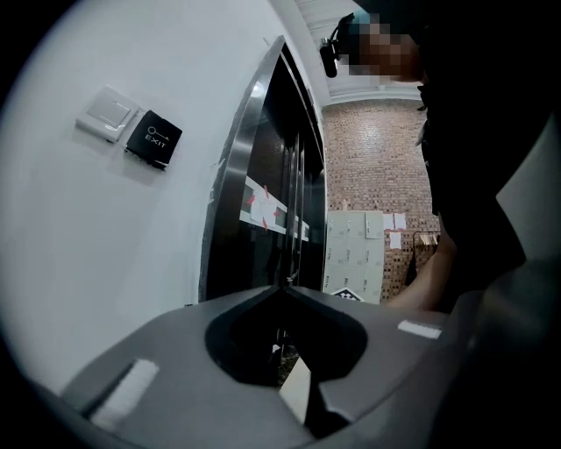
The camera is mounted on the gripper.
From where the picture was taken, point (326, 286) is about 1.89m away.
